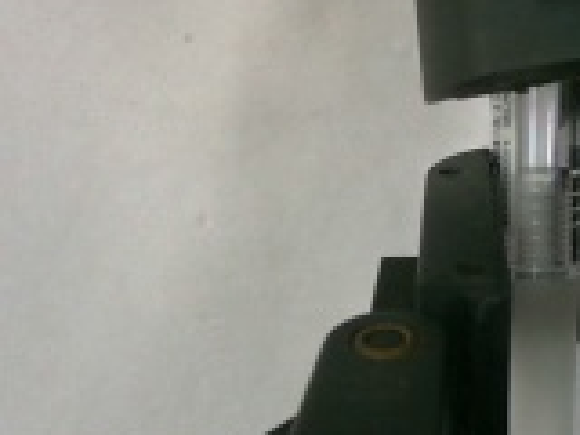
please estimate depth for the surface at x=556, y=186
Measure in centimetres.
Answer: 8.4 cm
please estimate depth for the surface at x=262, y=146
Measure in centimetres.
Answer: 15.2 cm
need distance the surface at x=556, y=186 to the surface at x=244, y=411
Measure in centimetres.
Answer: 9.2 cm
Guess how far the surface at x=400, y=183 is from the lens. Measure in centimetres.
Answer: 14.7 cm
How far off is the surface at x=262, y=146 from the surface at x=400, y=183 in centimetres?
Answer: 2.7 cm
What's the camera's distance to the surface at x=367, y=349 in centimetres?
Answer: 6.8 cm
